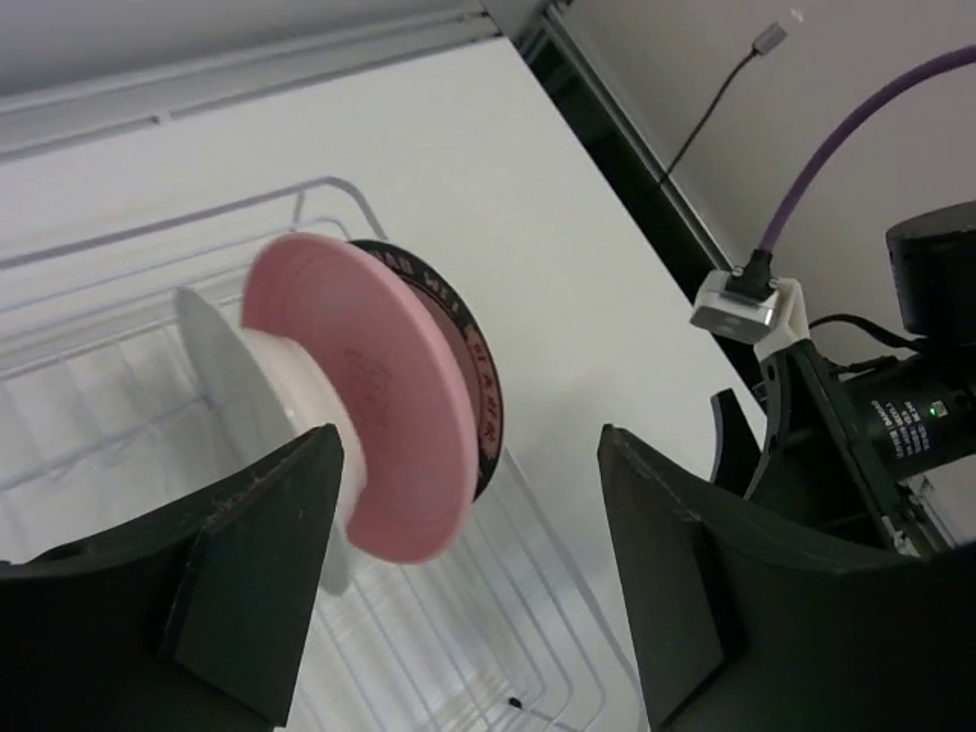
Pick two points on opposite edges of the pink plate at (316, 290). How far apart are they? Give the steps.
Actual size ≈ 17.7 cm
Edges: (296, 233), (448, 543)
Size in pixels = √((448 − 296)² + (543 − 233)²) = 345 px
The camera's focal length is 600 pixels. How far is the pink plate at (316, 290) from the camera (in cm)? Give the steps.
Distance from the camera = focal length × actual size / size in pixels = 600 × 17.7 / 345 = 30.8 cm
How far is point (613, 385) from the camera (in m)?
0.589
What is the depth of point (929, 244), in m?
0.275
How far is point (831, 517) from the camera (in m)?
0.258
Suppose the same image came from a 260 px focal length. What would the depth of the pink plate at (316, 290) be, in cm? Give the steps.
Distance from the camera = focal length × actual size / size in pixels = 260 × 17.7 / 345 = 13.3 cm
